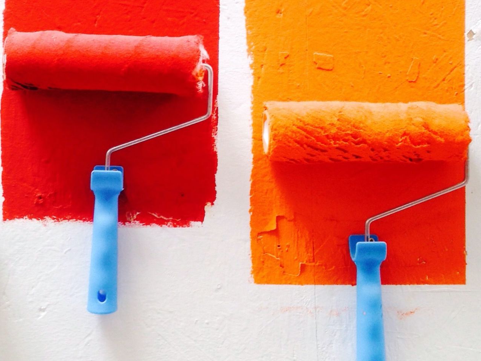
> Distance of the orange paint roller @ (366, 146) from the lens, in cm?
Approximately 61.8 centimeters.
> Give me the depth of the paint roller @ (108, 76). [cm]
About 60.9 centimeters from the camera.
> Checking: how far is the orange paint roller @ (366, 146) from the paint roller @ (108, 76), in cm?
Roughly 23.5 centimeters in a straight line.
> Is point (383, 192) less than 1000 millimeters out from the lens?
yes
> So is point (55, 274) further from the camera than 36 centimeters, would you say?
yes
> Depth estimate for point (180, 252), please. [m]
Somewhere near 0.666 meters.
